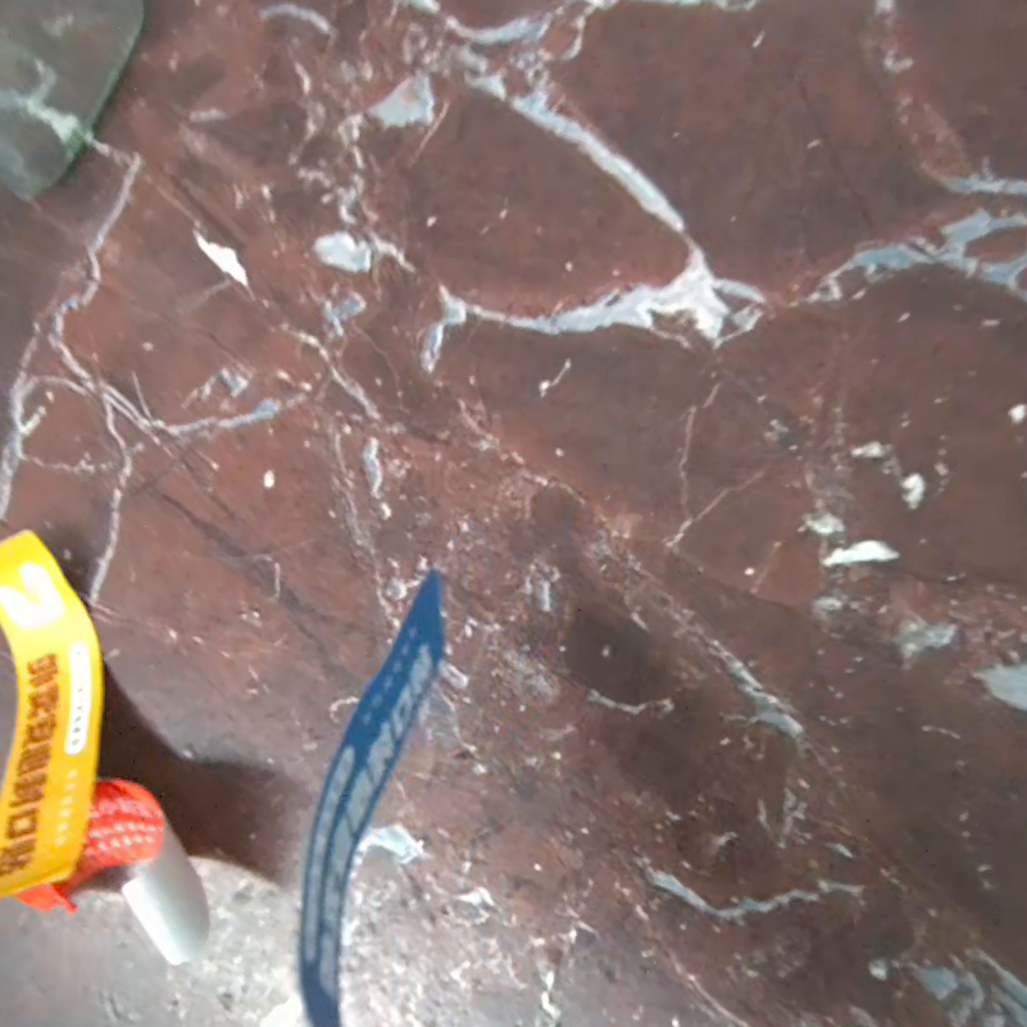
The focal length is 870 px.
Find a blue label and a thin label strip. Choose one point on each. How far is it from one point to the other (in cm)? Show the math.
Blue label: pixel (395, 693), depth ≈ 17.4 cm
Thin label strip: pixel (44, 800), depth ≈ 17.1 cm
Offset in the image plane ≈ 7.2 cm
Depth offset = 17.4 − 17.1 = 0.3 cm
Total distance = √(offset in the image plane² + depth offset²) = √(7.2² + 0.3²) = 7.2 cm
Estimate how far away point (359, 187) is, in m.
0.185
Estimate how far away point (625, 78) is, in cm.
17.5
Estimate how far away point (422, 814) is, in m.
0.174
